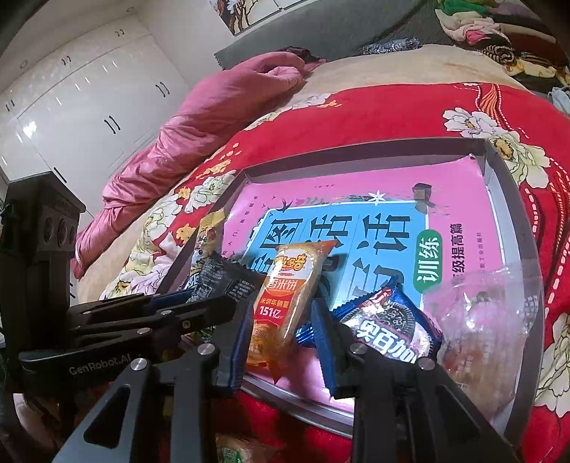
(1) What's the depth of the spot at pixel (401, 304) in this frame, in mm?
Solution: 100mm
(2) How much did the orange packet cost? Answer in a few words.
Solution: Can't tell from the photo.
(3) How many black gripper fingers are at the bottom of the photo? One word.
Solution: Two
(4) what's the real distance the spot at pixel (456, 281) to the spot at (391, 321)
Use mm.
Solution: 57mm
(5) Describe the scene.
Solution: A black gripper reaches toward a dark-rimmed container with a pink and blue printed inside, holding several small packets. The container sits on a red floral fabric, with a pink cloth and a pile of folded fabrics in the background.
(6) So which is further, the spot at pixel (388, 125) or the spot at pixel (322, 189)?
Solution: the spot at pixel (388, 125)
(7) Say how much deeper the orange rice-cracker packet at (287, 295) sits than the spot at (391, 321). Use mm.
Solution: 40mm
